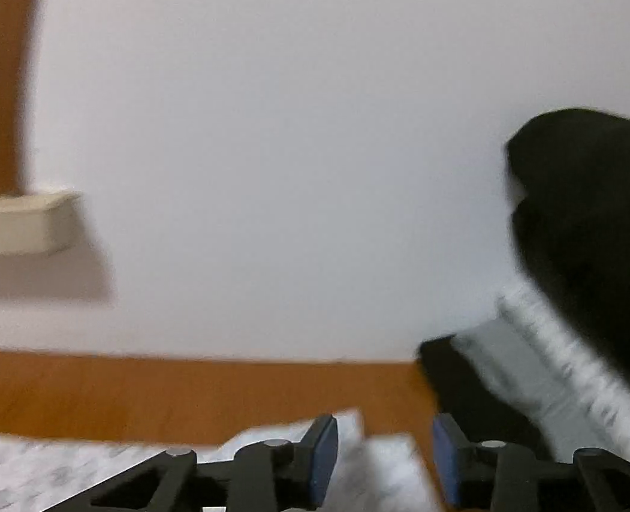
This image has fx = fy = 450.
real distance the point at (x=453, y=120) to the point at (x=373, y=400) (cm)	18
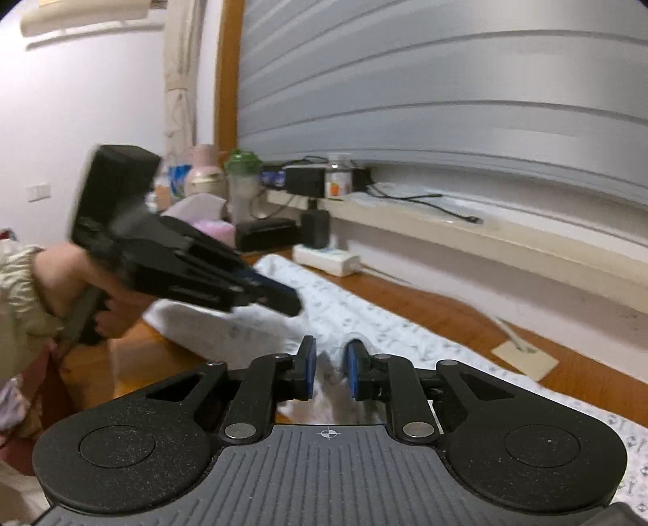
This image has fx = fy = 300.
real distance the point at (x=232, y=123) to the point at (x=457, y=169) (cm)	94
